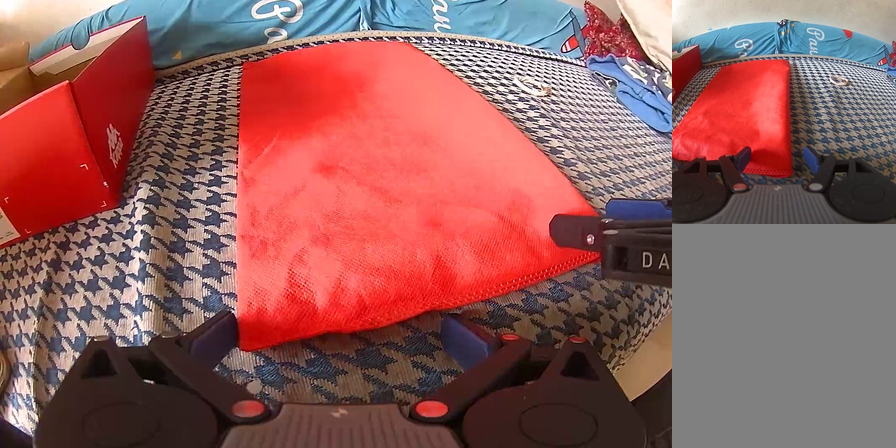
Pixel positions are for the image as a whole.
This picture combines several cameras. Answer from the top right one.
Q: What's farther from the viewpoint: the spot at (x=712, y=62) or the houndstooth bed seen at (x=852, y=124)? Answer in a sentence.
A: The spot at (x=712, y=62) lies farther out.
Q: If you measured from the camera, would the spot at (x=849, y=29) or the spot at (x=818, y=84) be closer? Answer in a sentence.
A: I'd say the spot at (x=818, y=84).
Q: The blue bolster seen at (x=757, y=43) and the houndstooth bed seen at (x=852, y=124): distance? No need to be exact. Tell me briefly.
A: ~480 millimetres
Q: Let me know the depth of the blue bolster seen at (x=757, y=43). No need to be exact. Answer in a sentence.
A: I'd say 489 millimetres.
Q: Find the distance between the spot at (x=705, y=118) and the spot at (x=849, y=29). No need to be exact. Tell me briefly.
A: ~749 millimetres
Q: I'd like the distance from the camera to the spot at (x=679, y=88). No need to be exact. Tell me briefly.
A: Around 326 millimetres.
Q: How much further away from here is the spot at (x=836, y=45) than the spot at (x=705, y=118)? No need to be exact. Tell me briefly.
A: Approximately 274 millimetres.
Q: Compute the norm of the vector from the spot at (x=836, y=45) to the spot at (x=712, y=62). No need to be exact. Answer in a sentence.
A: I'd say 576 millimetres.
